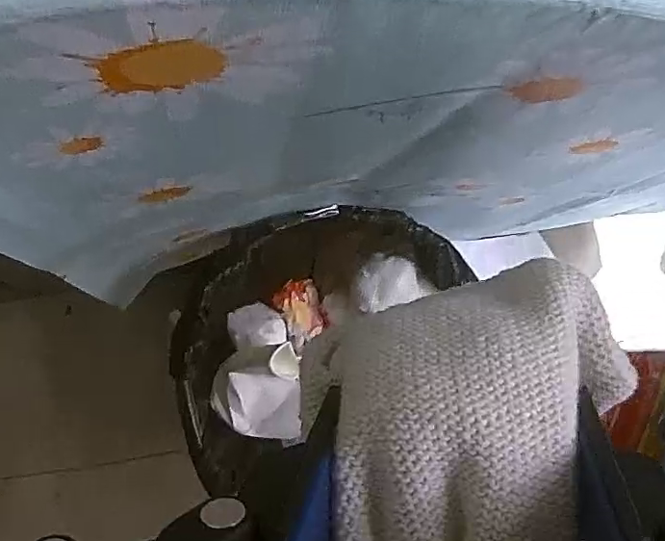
Determine whether the spot at (409, 444) is positioned at a distance of less than 4 cm from the camera.
Answer:
No
Which of the white cloth located at (468, 432) or the spot at (274, 114) is the shorter distance from the camera?
Answer:
white cloth located at (468, 432)
Check which of the spot at (26, 7) and the spot at (640, 285) is farther from the camera.
Answer:
spot at (640, 285)
Length of the straight line joining the white cloth located at (468, 432) and the spot at (409, 444) (centimetres)?
Answer:
1.0
How far are the spot at (309, 6) and the spot at (640, 285) from each other (centimetres)?
Answer:
121.0
The spot at (309, 6) closer than 20 cm to the lens?
Answer:
Yes
